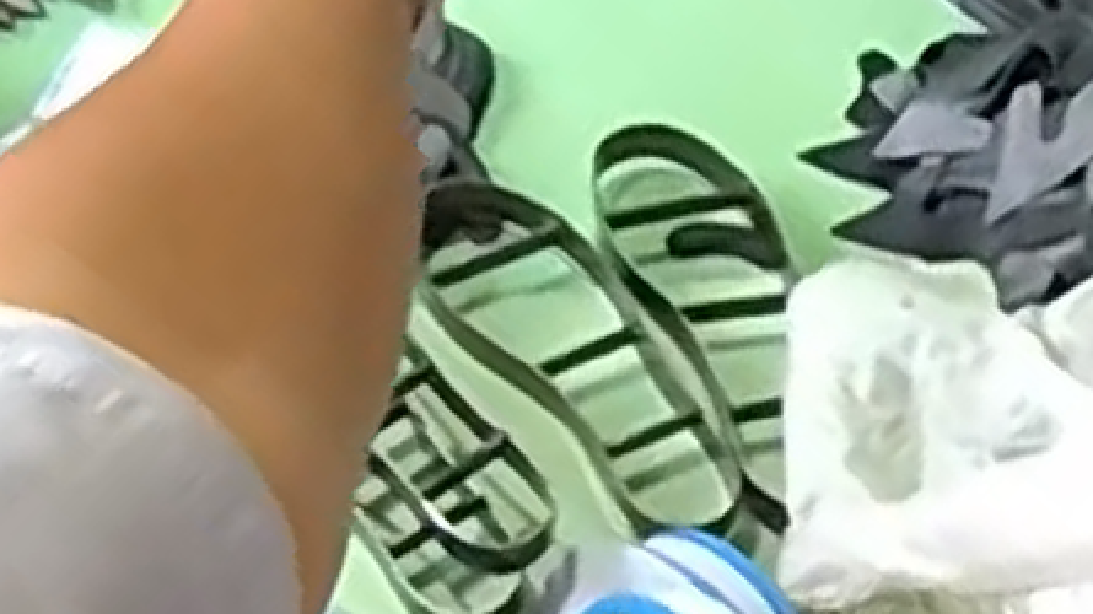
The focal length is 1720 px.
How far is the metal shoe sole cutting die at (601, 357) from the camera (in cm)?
104.9
